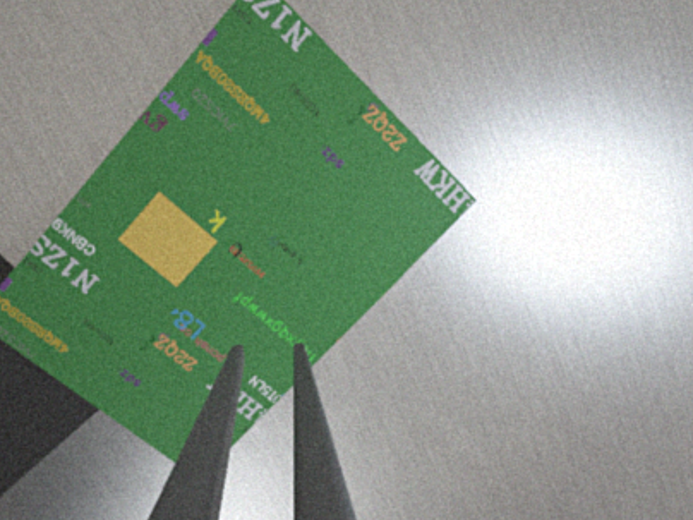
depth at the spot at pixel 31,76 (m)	0.180
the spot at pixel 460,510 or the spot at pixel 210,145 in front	spot at pixel 210,145
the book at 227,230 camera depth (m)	0.203
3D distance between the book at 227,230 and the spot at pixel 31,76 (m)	0.114
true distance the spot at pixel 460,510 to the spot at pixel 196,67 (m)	0.293
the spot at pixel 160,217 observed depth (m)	0.196
